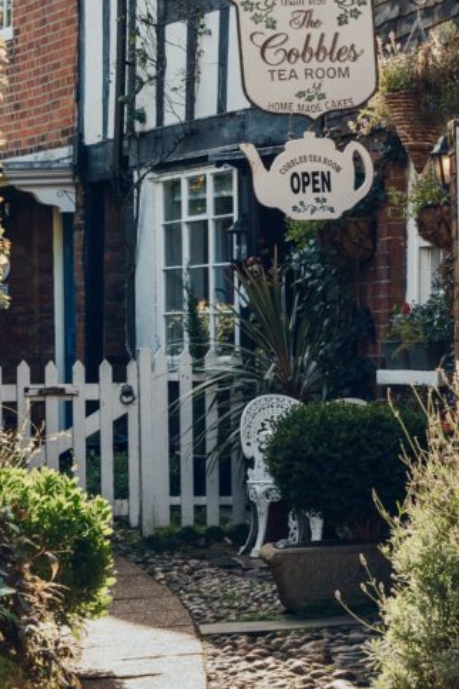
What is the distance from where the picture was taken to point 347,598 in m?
8.25

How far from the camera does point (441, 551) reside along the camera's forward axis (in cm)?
469

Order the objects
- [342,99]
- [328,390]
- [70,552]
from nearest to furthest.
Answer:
[70,552] → [342,99] → [328,390]

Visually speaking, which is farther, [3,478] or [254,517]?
[254,517]

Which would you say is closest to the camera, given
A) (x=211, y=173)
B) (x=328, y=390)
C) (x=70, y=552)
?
(x=70, y=552)

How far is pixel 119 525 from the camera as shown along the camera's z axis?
11.9 m

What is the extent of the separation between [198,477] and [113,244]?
332 centimetres

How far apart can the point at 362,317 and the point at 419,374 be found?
1417 millimetres

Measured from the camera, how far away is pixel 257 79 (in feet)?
30.1

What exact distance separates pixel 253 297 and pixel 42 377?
19.1 ft

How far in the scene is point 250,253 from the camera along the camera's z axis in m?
12.7

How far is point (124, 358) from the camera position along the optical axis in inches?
619

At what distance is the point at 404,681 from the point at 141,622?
384 centimetres

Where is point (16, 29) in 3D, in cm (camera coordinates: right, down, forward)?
(-207, -306, 1695)

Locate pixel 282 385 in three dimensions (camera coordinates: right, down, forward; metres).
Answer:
(0.34, 0.26, 11.20)

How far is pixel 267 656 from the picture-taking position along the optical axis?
7.45 meters

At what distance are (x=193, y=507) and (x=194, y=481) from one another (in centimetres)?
134

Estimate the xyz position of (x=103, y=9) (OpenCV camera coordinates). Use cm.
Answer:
(-107, -284, 1482)

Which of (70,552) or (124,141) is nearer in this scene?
(70,552)

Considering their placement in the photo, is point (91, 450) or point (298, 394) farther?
point (91, 450)

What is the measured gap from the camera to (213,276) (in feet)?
44.1

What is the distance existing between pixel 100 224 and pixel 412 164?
20.1 feet

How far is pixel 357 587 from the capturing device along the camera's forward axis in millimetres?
8343
